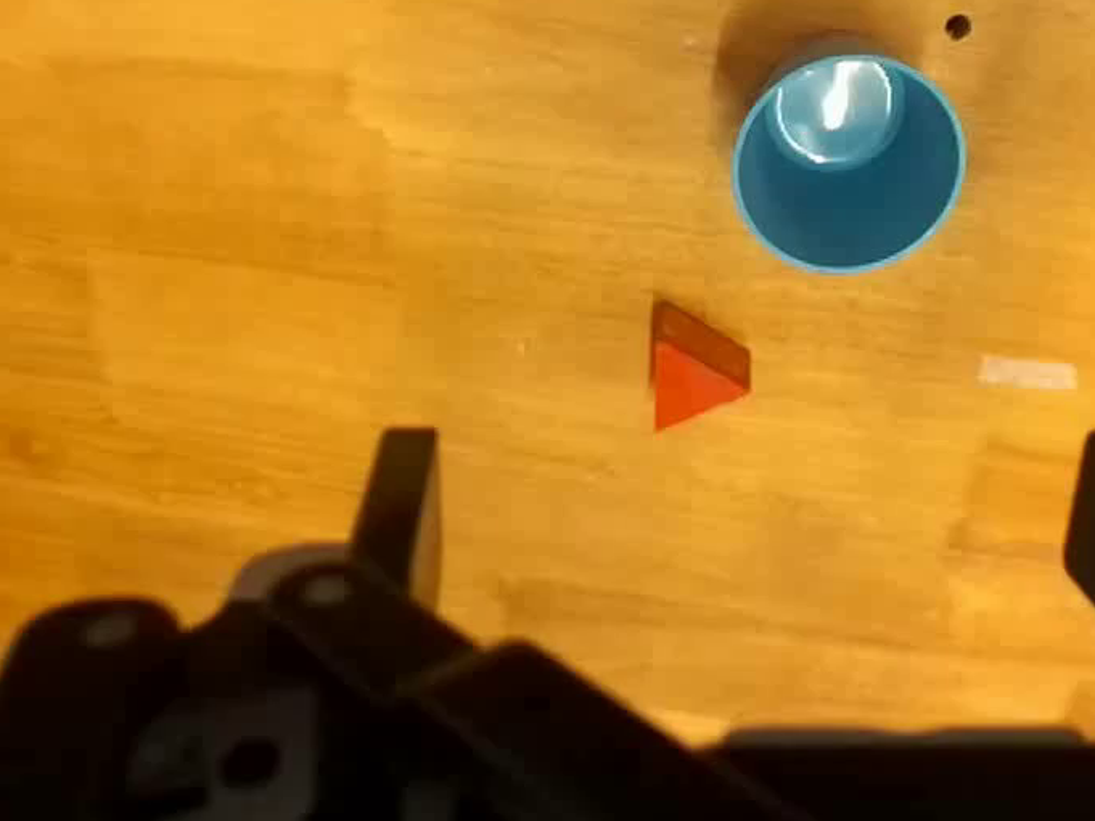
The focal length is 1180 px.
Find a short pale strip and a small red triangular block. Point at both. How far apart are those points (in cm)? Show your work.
Short pale strip: pixel (1026, 375), depth ≈ 52.2 cm
Small red triangular block: pixel (695, 371), depth ≈ 50.6 cm
Offset across the image ≈ 14.9 cm
Depth offset = 52.2 - 50.6 = 1.6 cm
Distance = √(offset across the image² + depth offset²) = √(14.9² + 1.6²) = 15.0 cm
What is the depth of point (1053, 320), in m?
0.51
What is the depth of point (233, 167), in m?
0.54
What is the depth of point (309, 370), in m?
0.58
